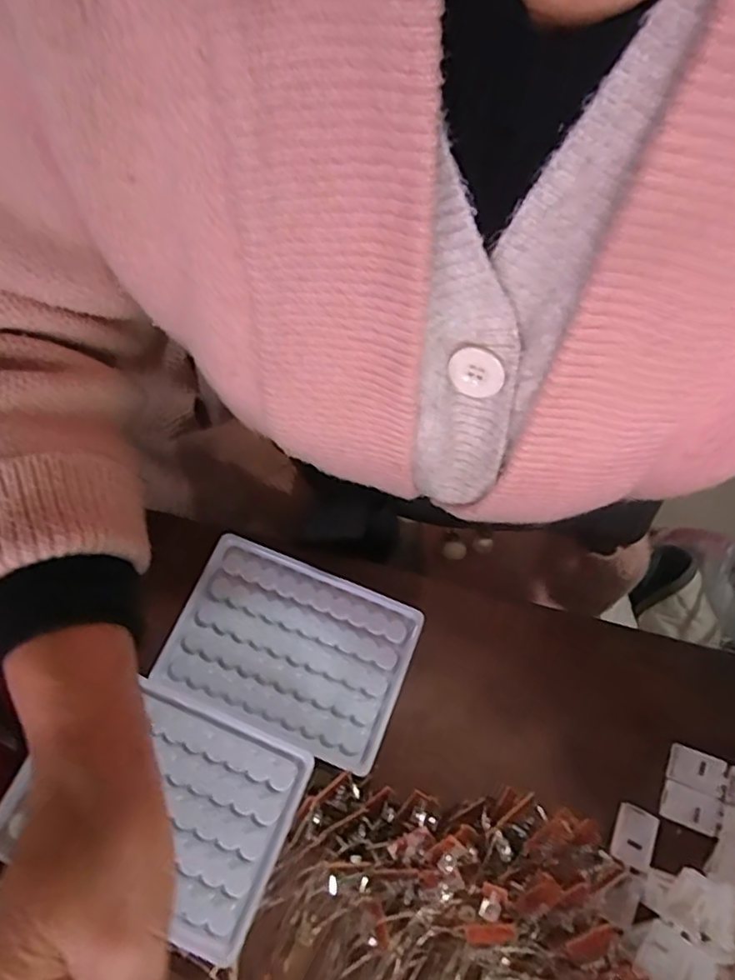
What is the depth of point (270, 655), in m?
0.342
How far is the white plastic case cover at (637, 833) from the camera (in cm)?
31.6
